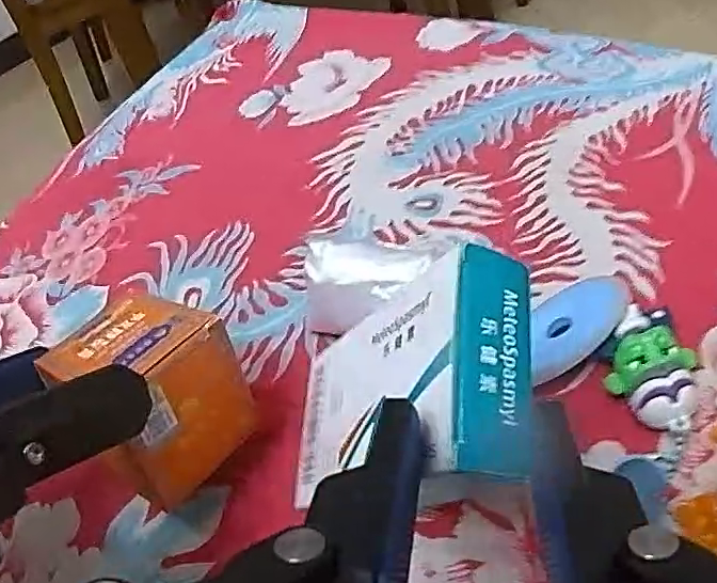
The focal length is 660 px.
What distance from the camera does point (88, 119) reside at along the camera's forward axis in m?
1.710

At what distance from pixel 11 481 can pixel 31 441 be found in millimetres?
11

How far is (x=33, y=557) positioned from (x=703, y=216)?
0.293 meters

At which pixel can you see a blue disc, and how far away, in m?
(580, 326), 0.203 m

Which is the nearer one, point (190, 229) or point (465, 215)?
point (465, 215)

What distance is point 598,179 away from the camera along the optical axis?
261mm

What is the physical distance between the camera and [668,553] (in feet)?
0.224

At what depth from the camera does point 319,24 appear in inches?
16.55

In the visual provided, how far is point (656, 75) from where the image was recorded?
11.78 inches

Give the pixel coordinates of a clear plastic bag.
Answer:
(372, 283)

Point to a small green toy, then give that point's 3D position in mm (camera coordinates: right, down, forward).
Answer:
(650,368), at (85, 24, 180)

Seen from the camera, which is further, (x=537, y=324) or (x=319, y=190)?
(x=319, y=190)

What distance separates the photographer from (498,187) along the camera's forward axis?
0.896 feet

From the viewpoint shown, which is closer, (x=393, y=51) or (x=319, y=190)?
(x=319, y=190)

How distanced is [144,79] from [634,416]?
1.217 meters

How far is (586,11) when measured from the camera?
4.643 feet

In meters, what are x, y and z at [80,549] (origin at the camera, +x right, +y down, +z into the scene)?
(-0.104, 0.093, 0.211)

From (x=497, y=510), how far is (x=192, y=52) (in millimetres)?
386

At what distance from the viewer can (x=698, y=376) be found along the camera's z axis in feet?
0.629

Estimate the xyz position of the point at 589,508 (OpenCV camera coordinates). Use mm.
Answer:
(31, 30, 83)
